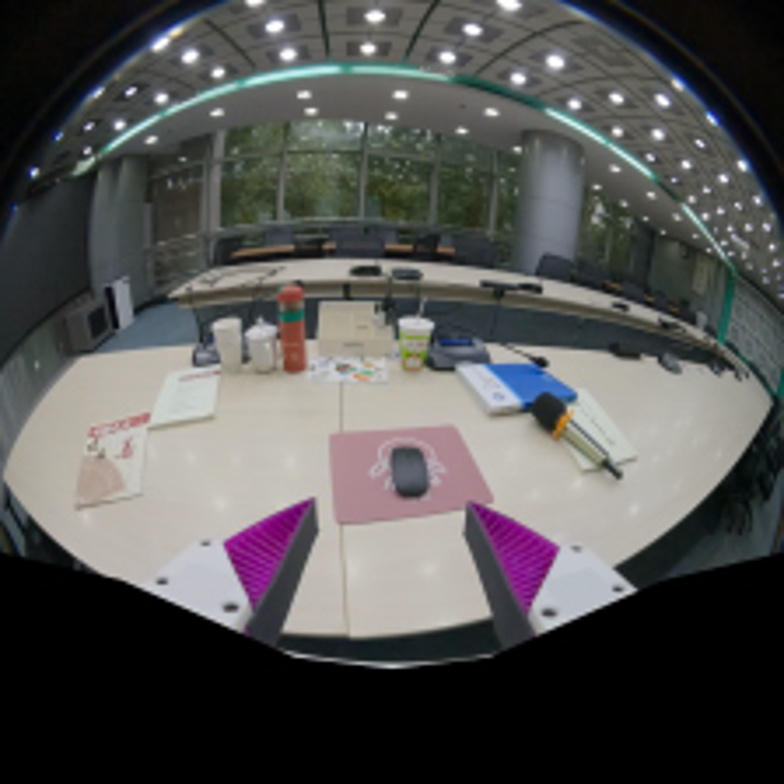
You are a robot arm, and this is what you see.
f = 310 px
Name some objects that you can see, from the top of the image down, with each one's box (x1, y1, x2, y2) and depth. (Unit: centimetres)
- red thermos bottle: [276, 284, 308, 371]; 68.3 cm
- beige box: [318, 301, 396, 357]; 89.0 cm
- white cup: [214, 318, 242, 374]; 68.0 cm
- green and white cup: [399, 318, 434, 371]; 75.0 cm
- white cup: [245, 322, 276, 371]; 71.2 cm
- white paper booklet: [308, 357, 388, 385]; 80.9 cm
- blue and white book: [455, 364, 578, 416]; 72.5 cm
- white paper booklet: [150, 368, 220, 427]; 64.3 cm
- white paper booklet: [567, 388, 637, 469]; 68.6 cm
- black microphone: [532, 392, 623, 480]; 59.7 cm
- pink mouse pad: [329, 427, 494, 525]; 47.2 cm
- black computer mouse: [392, 448, 430, 497]; 48.1 cm

